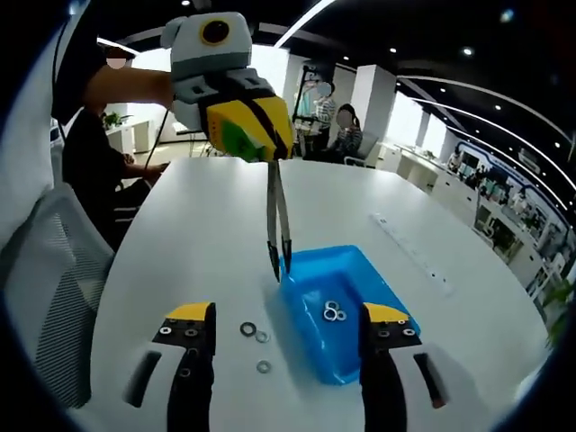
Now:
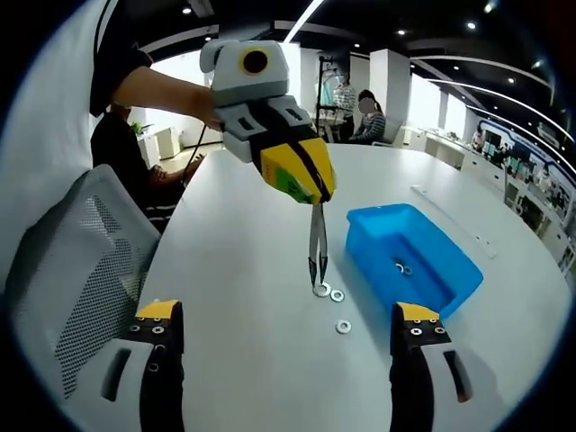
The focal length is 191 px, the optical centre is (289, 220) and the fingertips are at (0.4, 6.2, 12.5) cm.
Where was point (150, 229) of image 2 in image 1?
[105, 247]
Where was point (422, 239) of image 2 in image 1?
[361, 282]
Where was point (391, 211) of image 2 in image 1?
[331, 254]
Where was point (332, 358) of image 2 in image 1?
[252, 397]
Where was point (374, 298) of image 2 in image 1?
[299, 342]
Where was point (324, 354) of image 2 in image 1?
[245, 388]
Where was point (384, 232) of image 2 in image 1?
[323, 273]
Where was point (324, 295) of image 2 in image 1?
[250, 334]
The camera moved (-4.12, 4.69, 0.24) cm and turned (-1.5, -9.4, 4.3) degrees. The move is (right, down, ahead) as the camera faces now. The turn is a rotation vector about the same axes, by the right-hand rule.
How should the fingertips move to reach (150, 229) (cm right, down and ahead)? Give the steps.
Match in image 1: (105, 247)
Lens distortion: too large to triangulate
Depth by eye ≈ 25.0 cm
Right of the camera ≈ -22.5 cm
Down from the camera ≈ 1.5 cm
From the fingertips = (right, down, depth) - fingertips = (-22.5, 1.5, 25.0) - (0.4, 6.2, 12.5) = (-22.9, -4.7, 12.5) cm
If I closed now, would that point be between the fingertips? no
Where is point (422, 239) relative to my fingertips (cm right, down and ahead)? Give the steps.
Match in image 1: (361, 282)
Lens distortion: too large to triangulate
Depth by eye ≈ 22.5 cm
Right of the camera ≈ 19.3 cm
Down from the camera ≈ 2.9 cm
From the fingertips = (right, down, depth) - fingertips = (19.3, 2.9, 22.5) - (0.4, 6.2, 12.5) = (18.9, -3.3, 10.0) cm
If I closed now, would that point be between the fingertips? no
